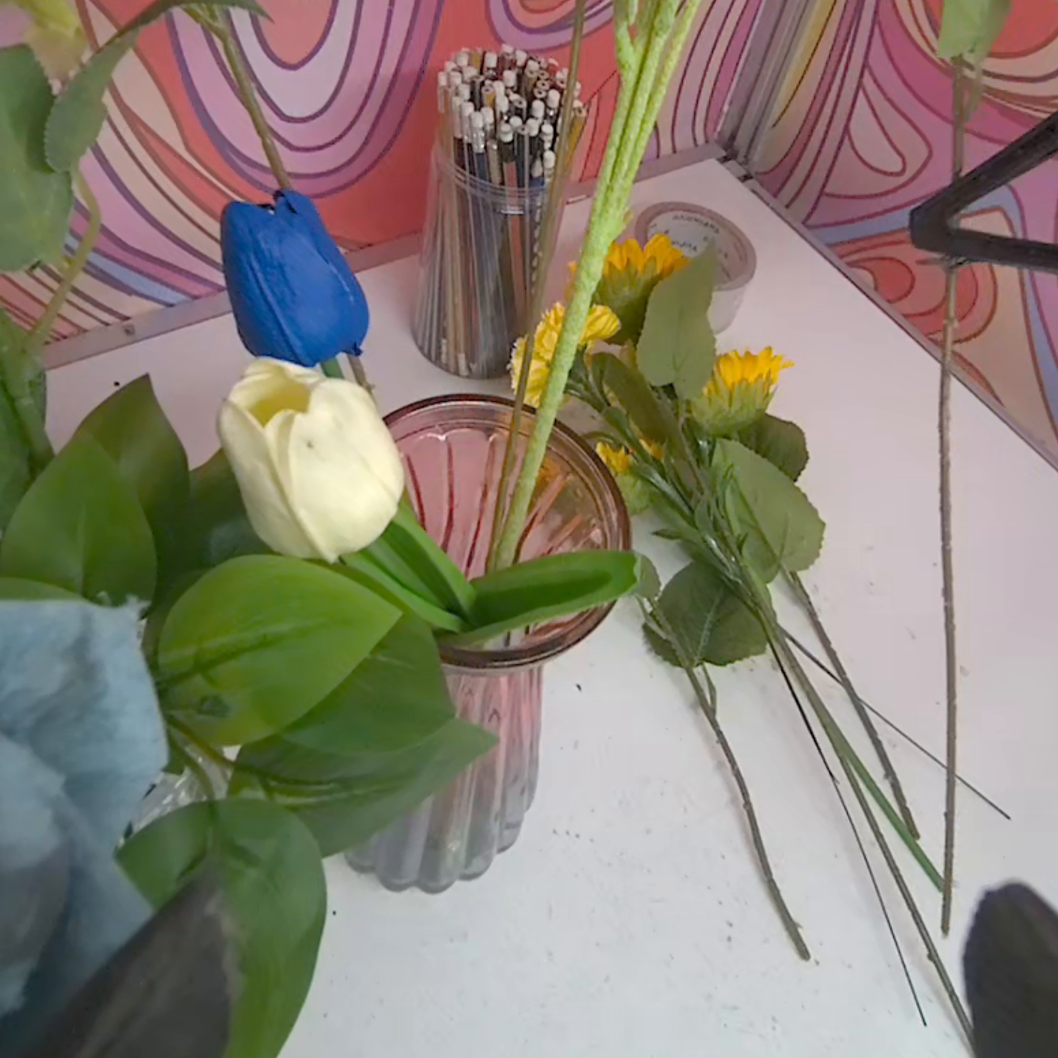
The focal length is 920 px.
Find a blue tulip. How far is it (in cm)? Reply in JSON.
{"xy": [293, 282], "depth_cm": 22.6}
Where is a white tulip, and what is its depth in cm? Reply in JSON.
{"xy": [307, 473], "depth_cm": 18.0}
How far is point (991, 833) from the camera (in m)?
0.50
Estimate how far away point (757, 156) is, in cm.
92.5
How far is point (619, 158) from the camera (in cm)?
28.1
